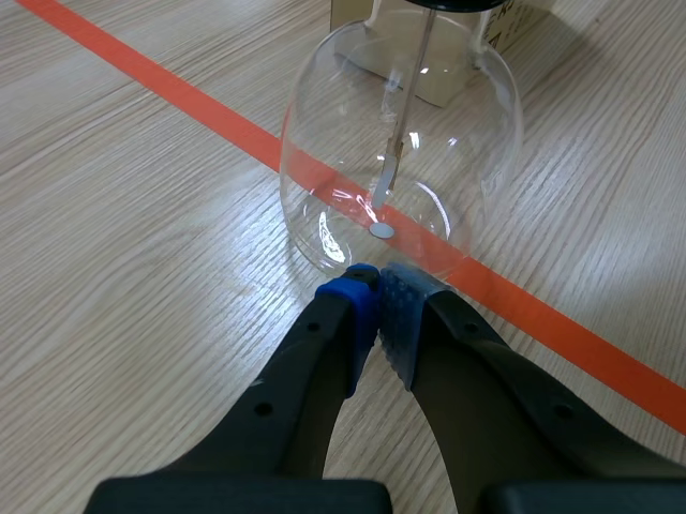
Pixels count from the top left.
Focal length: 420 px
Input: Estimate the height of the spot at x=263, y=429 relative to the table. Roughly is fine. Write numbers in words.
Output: Ten centimetres
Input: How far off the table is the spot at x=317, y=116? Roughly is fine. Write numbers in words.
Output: Seven centimetres
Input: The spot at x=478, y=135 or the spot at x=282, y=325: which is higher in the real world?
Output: The spot at x=478, y=135
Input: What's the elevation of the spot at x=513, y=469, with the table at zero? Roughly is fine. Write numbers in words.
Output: Nine centimetres
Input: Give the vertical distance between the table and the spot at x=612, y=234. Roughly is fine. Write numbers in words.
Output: Zero centimetres
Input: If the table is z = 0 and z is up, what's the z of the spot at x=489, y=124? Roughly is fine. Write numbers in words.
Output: Eight centimetres
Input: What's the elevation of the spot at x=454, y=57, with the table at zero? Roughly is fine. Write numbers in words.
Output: Ten centimetres
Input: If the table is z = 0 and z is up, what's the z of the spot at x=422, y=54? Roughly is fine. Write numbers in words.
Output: Ten centimetres
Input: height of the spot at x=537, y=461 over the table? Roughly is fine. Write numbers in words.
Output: Ten centimetres
